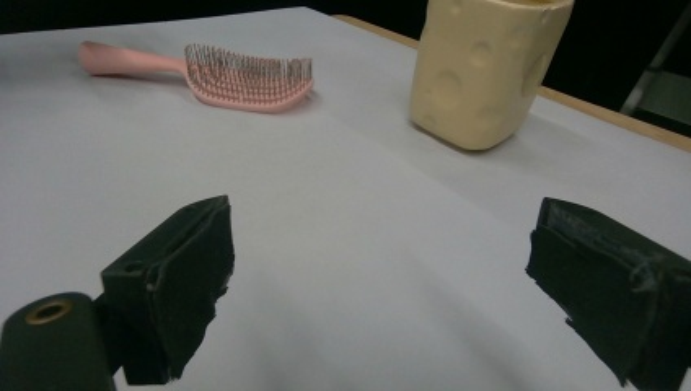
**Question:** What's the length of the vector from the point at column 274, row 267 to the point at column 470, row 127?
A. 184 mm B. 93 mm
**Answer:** A

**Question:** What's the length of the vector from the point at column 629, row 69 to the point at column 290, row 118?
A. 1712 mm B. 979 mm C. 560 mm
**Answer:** A

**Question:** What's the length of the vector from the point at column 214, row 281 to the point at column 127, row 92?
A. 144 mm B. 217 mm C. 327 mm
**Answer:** C

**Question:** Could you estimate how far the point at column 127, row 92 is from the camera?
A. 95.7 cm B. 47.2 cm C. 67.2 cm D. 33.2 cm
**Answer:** D

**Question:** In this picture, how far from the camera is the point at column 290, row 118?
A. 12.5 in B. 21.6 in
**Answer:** A

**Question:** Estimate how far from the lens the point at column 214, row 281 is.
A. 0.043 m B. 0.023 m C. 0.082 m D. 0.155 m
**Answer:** C

